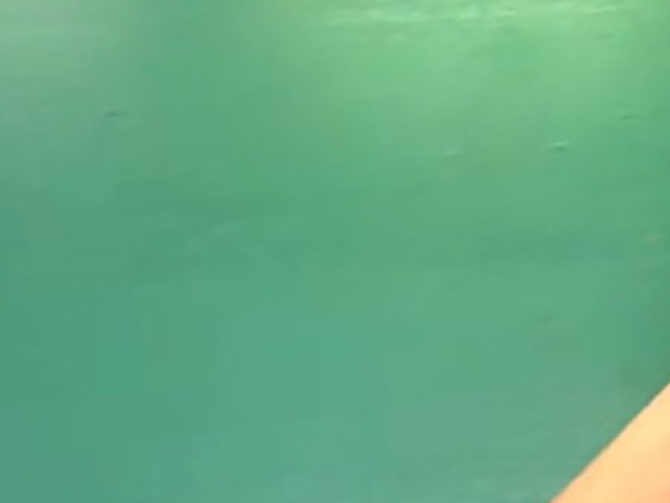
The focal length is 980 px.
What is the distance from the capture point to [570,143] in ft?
1.356

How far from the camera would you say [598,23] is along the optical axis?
430 mm

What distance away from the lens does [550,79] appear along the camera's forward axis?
1.395 ft

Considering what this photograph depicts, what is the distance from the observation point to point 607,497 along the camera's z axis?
0.860 ft

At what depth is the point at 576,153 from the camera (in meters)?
0.411

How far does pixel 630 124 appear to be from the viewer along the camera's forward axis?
41.1 centimetres
